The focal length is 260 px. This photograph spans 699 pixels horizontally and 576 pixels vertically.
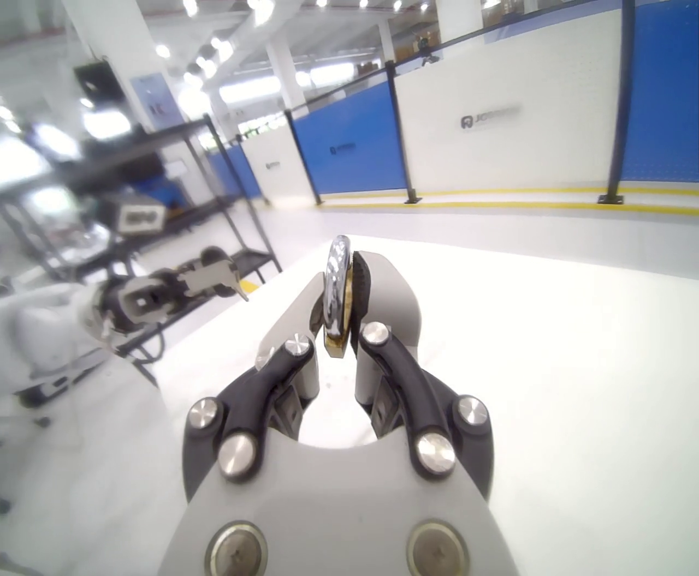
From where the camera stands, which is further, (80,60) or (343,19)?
(343,19)

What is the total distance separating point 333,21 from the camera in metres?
5.194

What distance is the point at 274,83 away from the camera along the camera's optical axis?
574.1 cm

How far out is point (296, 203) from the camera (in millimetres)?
4052

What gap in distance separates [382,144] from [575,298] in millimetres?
2577

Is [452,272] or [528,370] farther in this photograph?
[452,272]

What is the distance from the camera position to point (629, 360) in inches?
10.57

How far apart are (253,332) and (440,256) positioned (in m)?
0.421

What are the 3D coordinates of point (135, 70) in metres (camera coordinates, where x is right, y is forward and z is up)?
(-1.998, 2.282, 1.960)

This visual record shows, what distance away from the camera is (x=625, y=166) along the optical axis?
4.801ft

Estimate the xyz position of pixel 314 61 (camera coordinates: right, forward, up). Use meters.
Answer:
(-0.719, 5.629, 4.792)

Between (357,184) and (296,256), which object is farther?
(357,184)

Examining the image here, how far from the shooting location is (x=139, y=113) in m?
2.419

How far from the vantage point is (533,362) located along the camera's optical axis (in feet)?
1.007

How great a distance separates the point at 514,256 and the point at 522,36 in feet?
6.101

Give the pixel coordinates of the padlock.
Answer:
(334, 305)

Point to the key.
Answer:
[239,291]

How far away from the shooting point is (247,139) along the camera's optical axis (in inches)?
149.73

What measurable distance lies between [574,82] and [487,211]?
891 millimetres
